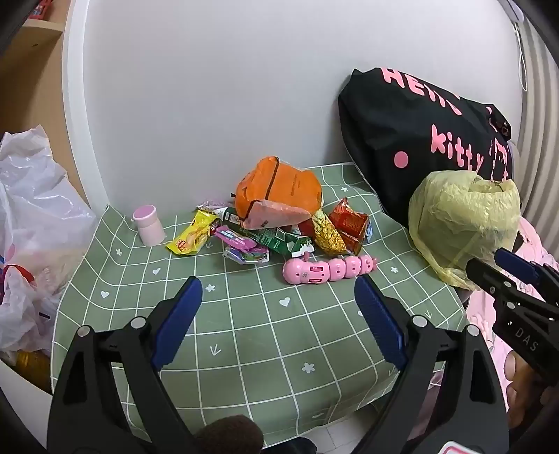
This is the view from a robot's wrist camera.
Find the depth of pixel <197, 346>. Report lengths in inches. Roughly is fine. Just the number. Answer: 8
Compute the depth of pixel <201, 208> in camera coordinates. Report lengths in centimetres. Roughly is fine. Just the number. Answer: 41
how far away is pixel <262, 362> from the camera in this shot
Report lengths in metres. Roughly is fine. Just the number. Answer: 0.20
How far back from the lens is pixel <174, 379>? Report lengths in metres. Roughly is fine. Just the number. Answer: 0.17
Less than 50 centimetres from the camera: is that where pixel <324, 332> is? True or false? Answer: True.
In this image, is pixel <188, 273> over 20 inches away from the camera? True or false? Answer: False.
